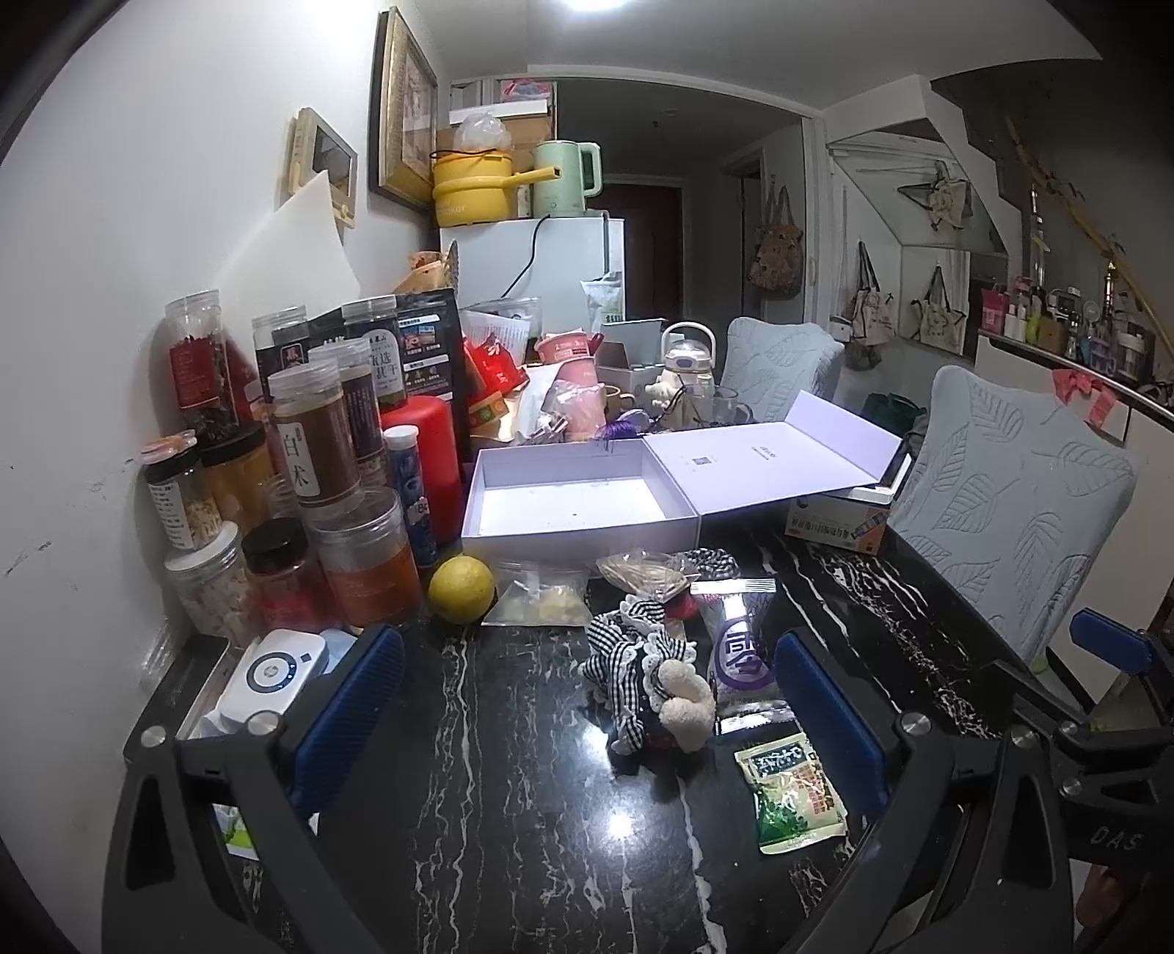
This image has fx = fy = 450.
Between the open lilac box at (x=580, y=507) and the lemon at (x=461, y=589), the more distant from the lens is the open lilac box.
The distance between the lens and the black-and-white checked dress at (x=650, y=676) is two hundred forty-seven millimetres.
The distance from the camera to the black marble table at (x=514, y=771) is two hundred forty-four millimetres.
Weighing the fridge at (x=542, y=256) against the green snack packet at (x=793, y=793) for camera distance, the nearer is the green snack packet.
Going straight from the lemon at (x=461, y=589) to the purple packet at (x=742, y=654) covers two hundred nineteen millimetres.
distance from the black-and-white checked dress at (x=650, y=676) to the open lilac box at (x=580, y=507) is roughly three hundred eighteen millimetres
